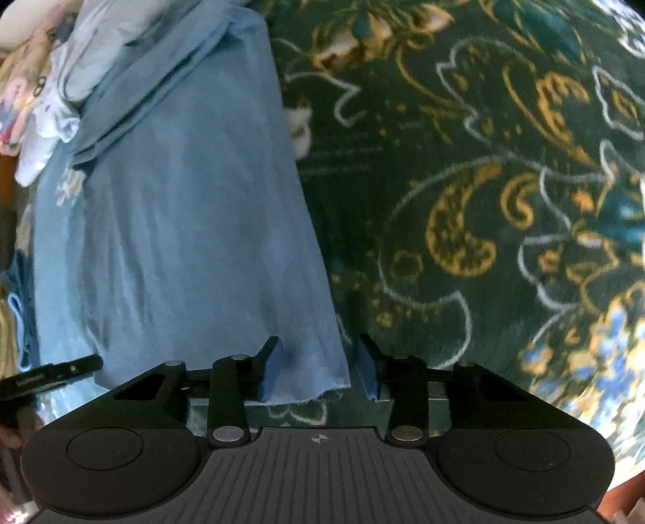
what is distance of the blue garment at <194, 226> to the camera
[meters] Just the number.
0.202
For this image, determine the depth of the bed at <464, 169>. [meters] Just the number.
0.134
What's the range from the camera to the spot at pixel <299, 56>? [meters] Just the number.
0.176
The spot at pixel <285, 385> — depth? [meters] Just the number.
0.157
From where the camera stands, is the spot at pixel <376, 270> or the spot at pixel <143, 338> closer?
spot at pixel <376, 270>
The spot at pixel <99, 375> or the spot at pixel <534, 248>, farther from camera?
spot at pixel <99, 375>
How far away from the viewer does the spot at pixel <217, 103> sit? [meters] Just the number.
0.197
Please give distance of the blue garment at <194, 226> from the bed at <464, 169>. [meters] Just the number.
0.178
